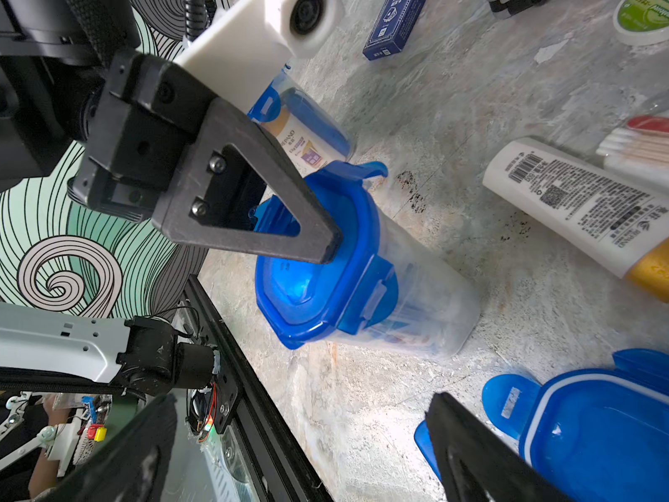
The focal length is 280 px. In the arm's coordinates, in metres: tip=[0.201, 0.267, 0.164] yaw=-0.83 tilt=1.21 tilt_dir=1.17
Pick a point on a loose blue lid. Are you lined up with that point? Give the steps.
Loose blue lid: at (604, 434)
Spot straight below the gripper: (476, 424)
Gap right in the picture ≈ 0.061 m
Gap up in the picture ≈ -0.006 m
Picture right, in the arm's axes = (cos(yaw), sin(yaw)) = (cos(-0.83), sin(-0.83)) = (0.675, -0.738)
Picture up, in the arm's axes = (-sin(yaw), cos(yaw)) = (0.738, 0.675)
Move = gap right × picture right + gap up × picture up = 0.061 × (0.675, -0.738) + (-0.006) × (0.738, 0.675) = (0.037, -0.049) m
Goal = tip + move = (0.201, 0.267) + (0.037, -0.049) = (0.238, 0.218) m
Length of the move = √(0.037² + (-0.049)²) = 0.061 m
Lined up (within 0.02 m)? 0.061 ≥ 0.02, so no
